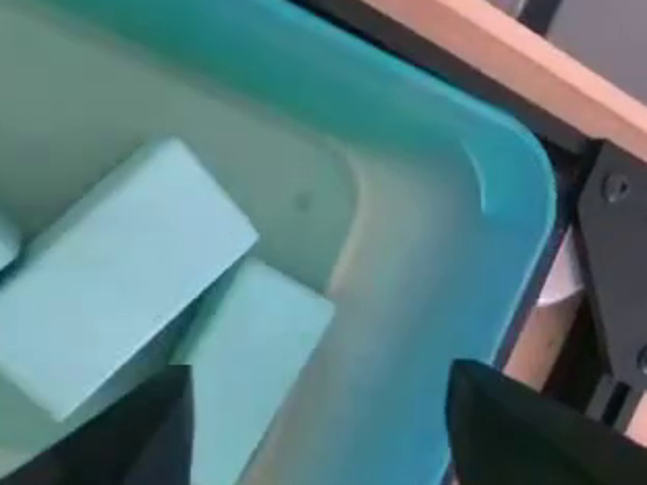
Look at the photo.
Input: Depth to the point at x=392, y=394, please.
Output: 17.1 cm
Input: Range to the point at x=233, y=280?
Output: 16.2 cm
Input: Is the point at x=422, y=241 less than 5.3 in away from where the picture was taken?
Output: No
